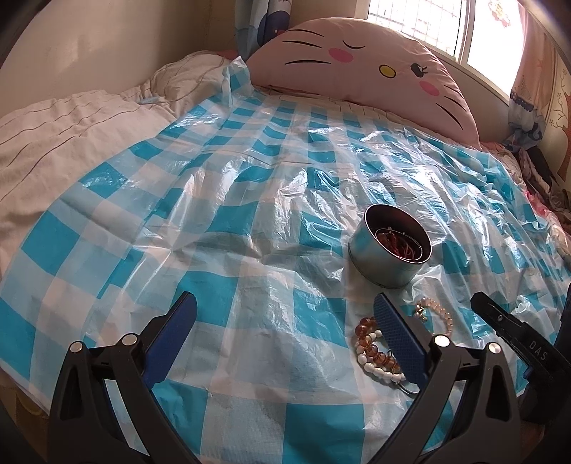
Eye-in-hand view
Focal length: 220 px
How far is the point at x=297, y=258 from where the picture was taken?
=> 23.4cm
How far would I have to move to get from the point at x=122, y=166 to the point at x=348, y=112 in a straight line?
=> 75.4cm
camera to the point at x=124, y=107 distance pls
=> 31.7cm
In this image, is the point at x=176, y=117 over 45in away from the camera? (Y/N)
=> N
